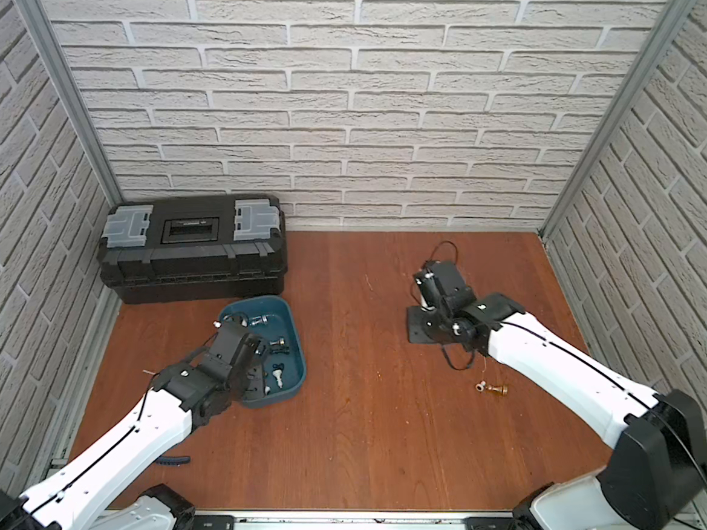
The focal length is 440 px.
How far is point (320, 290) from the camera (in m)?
1.102
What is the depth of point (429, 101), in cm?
97.6
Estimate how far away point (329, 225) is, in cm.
126.1
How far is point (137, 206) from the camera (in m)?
1.023
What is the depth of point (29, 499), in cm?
42.0
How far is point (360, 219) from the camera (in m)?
1.246
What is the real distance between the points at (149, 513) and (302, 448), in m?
0.317
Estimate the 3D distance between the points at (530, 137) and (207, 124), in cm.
76.7
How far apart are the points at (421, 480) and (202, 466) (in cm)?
41.6
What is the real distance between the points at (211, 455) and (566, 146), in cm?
106.7
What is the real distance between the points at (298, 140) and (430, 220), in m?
0.451
